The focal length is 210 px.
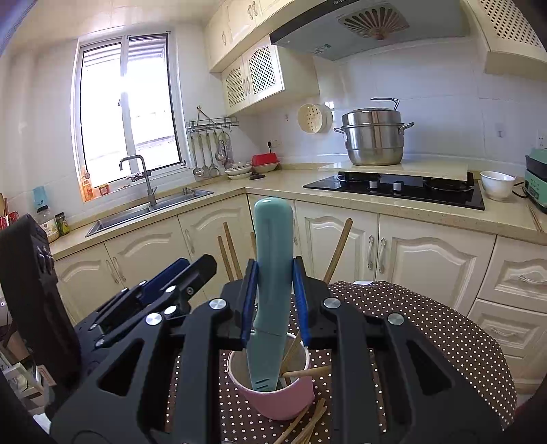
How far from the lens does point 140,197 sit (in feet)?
4.312

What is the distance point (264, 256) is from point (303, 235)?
2.816 feet

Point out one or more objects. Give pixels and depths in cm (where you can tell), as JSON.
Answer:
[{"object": "steel steamer pot", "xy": [374, 137], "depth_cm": 74.7}, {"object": "brown polka-dot cloth", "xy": [427, 324], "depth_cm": 24.3}, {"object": "sink", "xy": [147, 211]}, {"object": "cup", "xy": [284, 399]}, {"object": "black hob", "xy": [393, 188], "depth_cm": 65.0}, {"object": "teal knife", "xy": [274, 238], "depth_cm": 11.3}]

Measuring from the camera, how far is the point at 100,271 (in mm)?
754

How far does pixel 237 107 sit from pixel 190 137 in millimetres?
438

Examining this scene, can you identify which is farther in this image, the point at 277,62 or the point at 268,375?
the point at 277,62

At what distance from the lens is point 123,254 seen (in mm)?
832

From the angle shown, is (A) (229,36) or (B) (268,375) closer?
(B) (268,375)

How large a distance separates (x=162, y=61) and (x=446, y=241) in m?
2.169

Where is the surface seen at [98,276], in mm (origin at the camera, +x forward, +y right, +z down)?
(747, -886, 327)

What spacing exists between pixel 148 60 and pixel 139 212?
52.04 inches

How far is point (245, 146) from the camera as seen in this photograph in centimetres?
179.2

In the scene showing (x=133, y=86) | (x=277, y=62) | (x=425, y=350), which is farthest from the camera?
(x=133, y=86)

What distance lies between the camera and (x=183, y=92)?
54.10 inches

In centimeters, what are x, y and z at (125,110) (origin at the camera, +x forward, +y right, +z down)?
(118.4, -114.5, -77.1)

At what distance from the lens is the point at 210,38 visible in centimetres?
128.1

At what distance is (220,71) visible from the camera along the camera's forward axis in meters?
1.491

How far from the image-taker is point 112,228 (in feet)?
2.705
